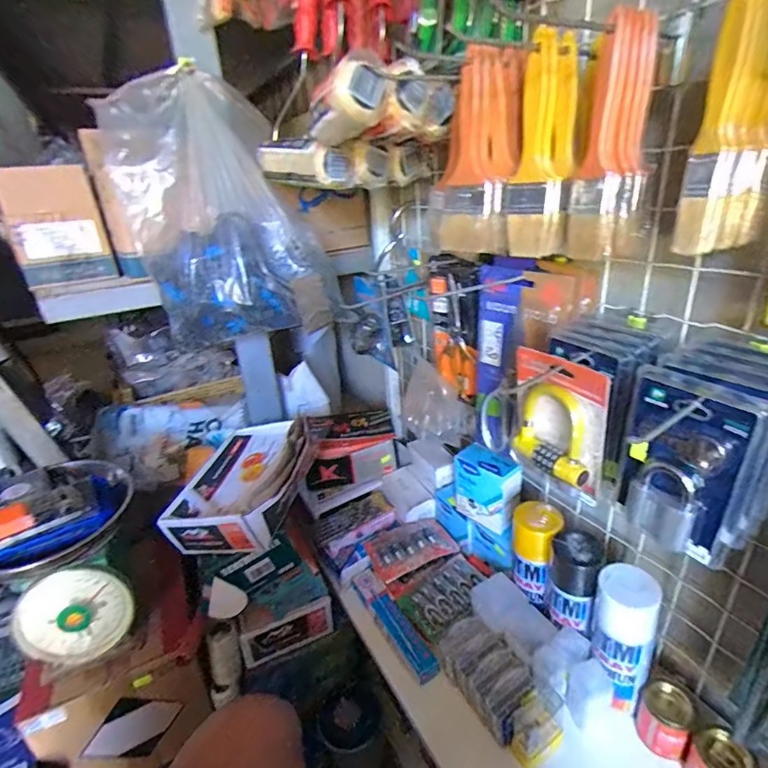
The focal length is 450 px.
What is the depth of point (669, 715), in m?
0.501
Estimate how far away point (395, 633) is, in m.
0.688
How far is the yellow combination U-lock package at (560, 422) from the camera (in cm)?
44.4
